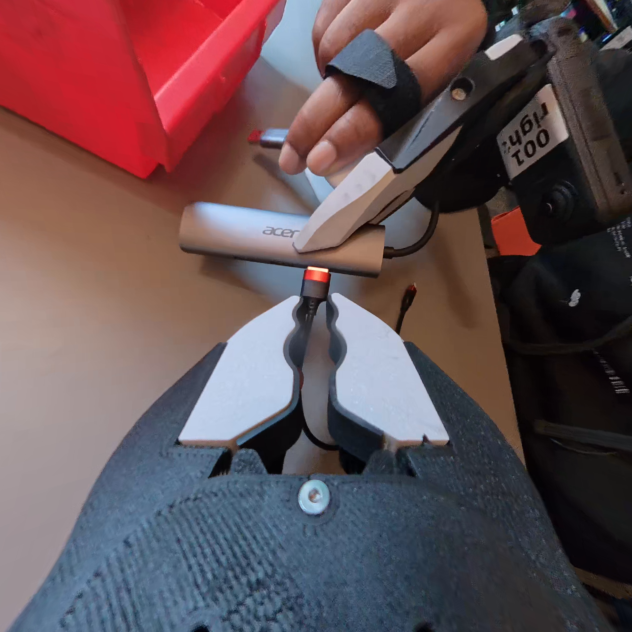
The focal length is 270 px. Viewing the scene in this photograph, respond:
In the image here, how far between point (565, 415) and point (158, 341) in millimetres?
345

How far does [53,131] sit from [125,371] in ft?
0.458

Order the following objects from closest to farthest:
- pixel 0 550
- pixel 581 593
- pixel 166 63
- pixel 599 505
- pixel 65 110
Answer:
pixel 581 593 → pixel 0 550 → pixel 65 110 → pixel 166 63 → pixel 599 505

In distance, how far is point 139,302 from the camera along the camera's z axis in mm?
149

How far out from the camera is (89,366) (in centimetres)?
13.2

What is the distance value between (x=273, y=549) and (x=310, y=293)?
4.15 inches

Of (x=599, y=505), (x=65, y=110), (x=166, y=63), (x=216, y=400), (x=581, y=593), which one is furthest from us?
(x=599, y=505)

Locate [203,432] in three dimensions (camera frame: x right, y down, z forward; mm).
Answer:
(-28, 29, 65)

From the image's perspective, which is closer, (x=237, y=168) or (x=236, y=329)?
(x=236, y=329)

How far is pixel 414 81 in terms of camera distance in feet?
0.358

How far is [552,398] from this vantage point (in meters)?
0.258

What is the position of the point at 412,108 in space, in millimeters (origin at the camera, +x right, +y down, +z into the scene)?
(42, -90, 115)

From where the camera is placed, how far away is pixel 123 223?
15.6 centimetres

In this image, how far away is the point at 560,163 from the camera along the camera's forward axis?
141 millimetres

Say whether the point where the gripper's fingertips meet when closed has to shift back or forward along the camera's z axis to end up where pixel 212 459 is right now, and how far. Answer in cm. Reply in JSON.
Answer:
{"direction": "back", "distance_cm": 8.5}

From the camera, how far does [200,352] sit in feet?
0.513

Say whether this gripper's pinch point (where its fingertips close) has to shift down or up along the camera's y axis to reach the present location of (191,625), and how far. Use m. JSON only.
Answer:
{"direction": "down", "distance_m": 0.052}

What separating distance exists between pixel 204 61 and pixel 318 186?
0.291 ft

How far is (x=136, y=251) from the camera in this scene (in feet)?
0.510

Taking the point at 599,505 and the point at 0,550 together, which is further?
the point at 599,505

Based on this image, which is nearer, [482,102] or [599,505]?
[482,102]

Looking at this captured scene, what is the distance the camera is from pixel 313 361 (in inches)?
7.36

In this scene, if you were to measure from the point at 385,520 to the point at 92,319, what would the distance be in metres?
0.161

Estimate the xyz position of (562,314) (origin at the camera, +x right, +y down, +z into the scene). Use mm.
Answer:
(245, -2, 264)

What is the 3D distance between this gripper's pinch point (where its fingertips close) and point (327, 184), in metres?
0.079

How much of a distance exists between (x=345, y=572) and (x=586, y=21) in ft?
12.908

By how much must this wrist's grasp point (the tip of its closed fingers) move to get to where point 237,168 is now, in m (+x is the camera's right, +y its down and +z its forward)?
(-0.059, -0.104, 0.058)
